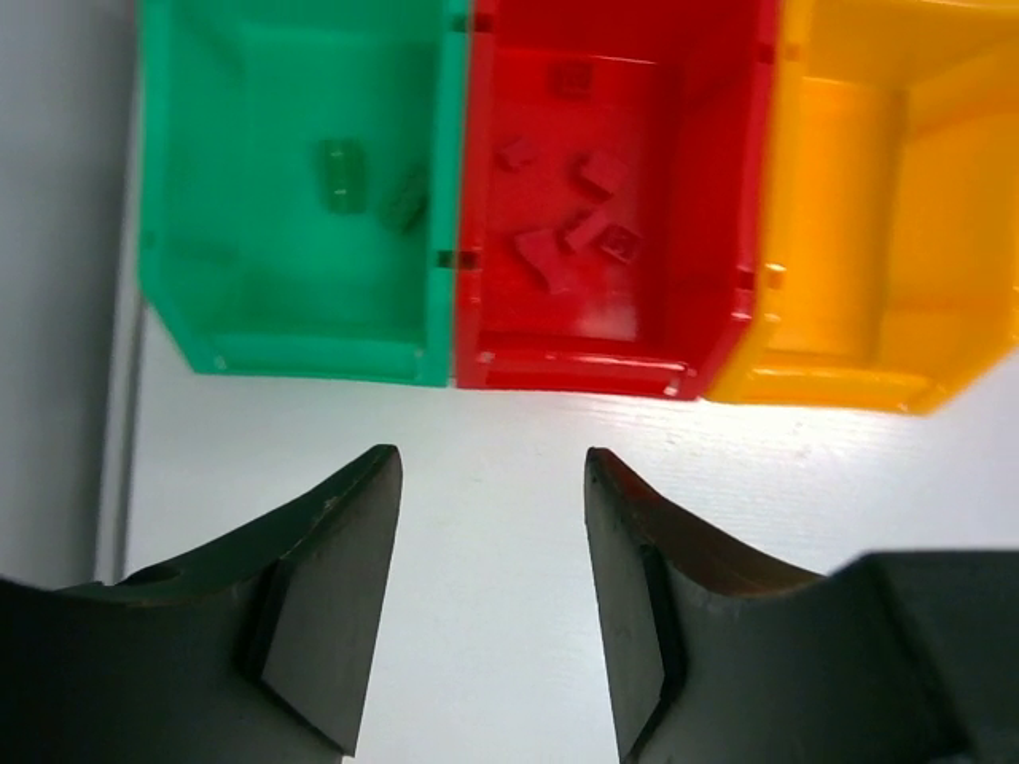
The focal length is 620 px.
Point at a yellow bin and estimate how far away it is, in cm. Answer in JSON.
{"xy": [889, 279], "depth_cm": 32.5}
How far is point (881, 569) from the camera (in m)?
0.033
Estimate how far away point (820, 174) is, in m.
0.318
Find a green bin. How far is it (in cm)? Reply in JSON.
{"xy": [271, 277], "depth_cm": 31.1}
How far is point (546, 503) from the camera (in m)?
0.333
